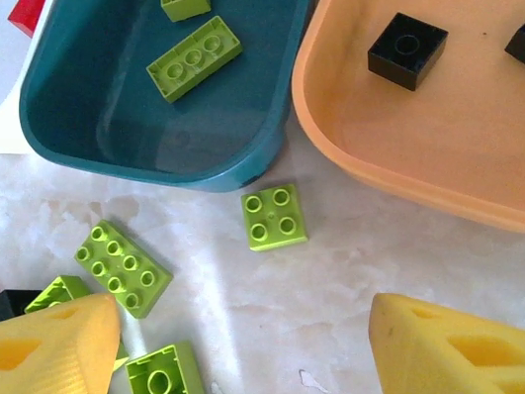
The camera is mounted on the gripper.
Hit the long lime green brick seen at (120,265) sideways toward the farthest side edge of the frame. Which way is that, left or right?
Right
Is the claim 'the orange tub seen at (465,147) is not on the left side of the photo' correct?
Yes
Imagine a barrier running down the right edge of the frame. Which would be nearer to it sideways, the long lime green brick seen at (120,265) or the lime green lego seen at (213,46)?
The lime green lego
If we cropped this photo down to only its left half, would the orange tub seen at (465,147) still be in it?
No
